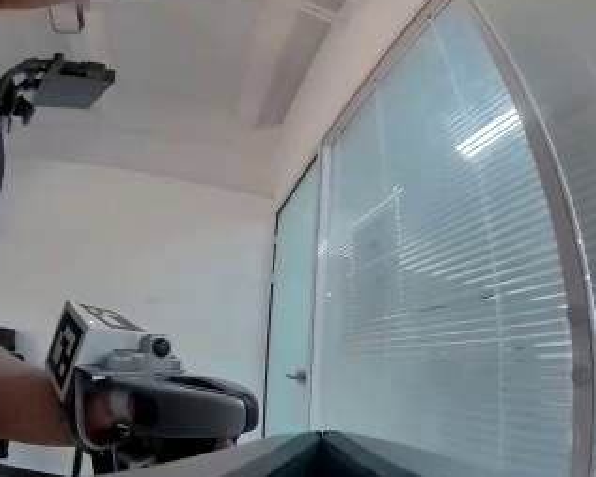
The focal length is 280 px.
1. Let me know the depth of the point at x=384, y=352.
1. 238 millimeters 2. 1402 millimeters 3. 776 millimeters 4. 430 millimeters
3.
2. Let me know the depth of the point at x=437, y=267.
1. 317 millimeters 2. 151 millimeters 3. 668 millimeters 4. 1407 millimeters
3.
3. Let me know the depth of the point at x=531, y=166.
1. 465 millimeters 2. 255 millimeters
1.
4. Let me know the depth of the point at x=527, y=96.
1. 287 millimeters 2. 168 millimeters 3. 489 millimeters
3.
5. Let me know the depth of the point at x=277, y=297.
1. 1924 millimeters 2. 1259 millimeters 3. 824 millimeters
1.
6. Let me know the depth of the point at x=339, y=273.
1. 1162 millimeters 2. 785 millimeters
1.
